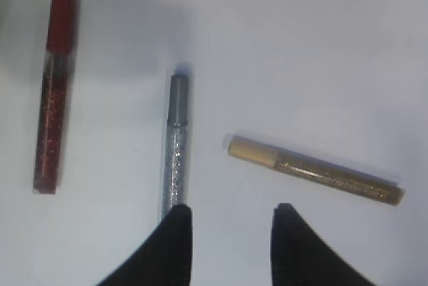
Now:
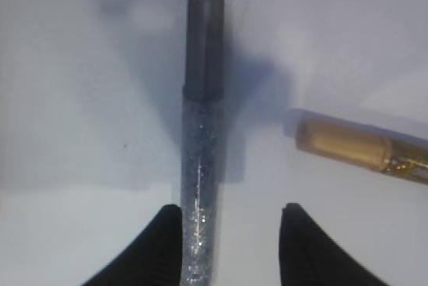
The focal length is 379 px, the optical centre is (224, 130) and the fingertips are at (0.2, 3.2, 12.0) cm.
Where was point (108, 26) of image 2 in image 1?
[131, 86]
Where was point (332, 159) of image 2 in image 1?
[247, 161]
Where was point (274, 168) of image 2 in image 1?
[216, 166]
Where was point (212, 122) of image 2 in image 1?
[182, 137]
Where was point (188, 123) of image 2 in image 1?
[169, 138]
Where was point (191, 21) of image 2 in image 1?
[172, 87]
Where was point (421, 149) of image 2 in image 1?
[294, 158]
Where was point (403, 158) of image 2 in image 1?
[284, 161]
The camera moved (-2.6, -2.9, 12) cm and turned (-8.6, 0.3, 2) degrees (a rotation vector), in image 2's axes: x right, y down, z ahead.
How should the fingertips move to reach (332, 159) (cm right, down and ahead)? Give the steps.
In image 1: (247, 161)
Lens distortion: small
With the camera's turn undone = (247, 161) rotated by (8.6, -0.3, -2) degrees = (245, 103)
Shift in x = 245 − 332 = -87 px
Pixels from centre = 245 − 224 = 21 px
Depth = (focal length × move right − pixels from centre × move ahead) ÷ shift = (379 × (-2.6) − 21 × 12) ÷ (-87) = (-985.4 − 252) ÷ (-87) = -1237.4 ÷ (-87) = 14.2 cm
Right of the camera = (x − centre x) × depth ÷ focal length = (332 − 224) × 14.2 ÷ 379 = 4.0 cm
Down from the camera = (y − centre y) × depth ÷ focal length = (159 − 130) × 14.2 ÷ 379 = 1.1 cm
From the fingertips = (right, down, depth) − fingertips = (4.0, 1.1, 14.2) − (0.2, 3.2, 12.0) = (3.8, -2.1, 2.2) cm
If I closed now, would that point be between the fingertips? no
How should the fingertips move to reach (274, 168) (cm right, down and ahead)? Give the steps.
In image 1: (216, 166)
Lens distortion: small
With the camera's turn undone = (216, 166) rotated by (8.6, -0.3, -2) degrees = (214, 109)
Shift in x = 214 − 274 = -60 px
Pixels from centre = 214 − 224 = -10 px
Depth = (focal length × move right − pixels from centre × move ahead) ÷ shift = (379 × (-2.6) − (-10) × 12) ÷ (-60) = (-985.4 − (-120)) ÷ (-60) = -865.4 ÷ (-60) = 14.4 cm
Right of the camera = (x − centre x) × depth ÷ focal length = (274 − 224) × 14.4 ÷ 379 = 1.9 cm
Down from the camera = (y − centre y) × depth ÷ focal length = (168 − 130) × 14.4 ÷ 379 = 1.4 cm
From the fingertips = (right, down, depth) − fingertips = (1.9, 1.4, 14.4) − (0.2, 3.2, 12.0) = (1.7, -1.8, 2.4) cm
If I closed now, would that point be between the fingertips? no
